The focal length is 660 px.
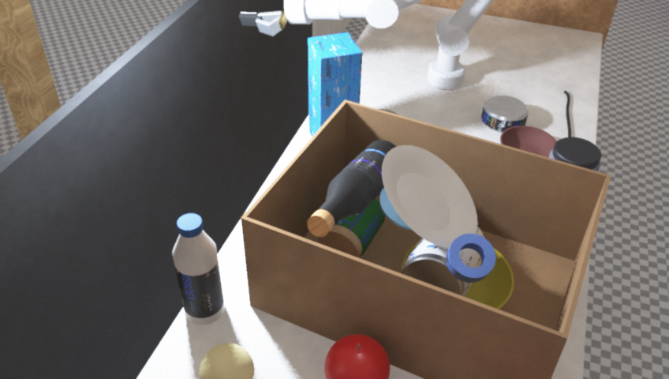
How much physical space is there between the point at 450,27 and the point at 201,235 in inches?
28.21

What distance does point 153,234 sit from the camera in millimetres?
1221

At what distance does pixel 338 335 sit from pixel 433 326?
0.15m

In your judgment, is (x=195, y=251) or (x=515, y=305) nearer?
(x=195, y=251)

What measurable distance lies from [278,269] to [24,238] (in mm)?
348

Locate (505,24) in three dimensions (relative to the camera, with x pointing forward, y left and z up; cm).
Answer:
(158.7, -41.4, 39.8)

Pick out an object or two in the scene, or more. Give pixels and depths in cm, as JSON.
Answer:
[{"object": "bottle", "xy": [198, 272], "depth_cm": 82.8}, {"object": "box", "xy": [332, 76], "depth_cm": 109.0}, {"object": "can", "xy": [504, 113], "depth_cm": 123.7}]

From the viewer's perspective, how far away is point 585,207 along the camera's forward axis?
93.0 cm

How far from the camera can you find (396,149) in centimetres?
89.0

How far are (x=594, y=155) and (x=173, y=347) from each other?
695 mm

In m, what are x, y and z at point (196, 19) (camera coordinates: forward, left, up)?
(1.195, 0.251, 0.310)

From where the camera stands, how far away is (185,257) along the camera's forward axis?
817 millimetres

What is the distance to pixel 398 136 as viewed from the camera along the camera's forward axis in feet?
3.30

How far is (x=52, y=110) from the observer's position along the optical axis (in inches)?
73.77

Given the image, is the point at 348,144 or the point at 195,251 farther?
the point at 348,144

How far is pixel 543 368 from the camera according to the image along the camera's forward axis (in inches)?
28.59

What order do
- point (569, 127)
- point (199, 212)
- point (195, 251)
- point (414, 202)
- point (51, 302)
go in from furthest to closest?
point (199, 212) → point (569, 127) → point (51, 302) → point (414, 202) → point (195, 251)

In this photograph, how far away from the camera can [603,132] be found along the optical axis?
2.55m
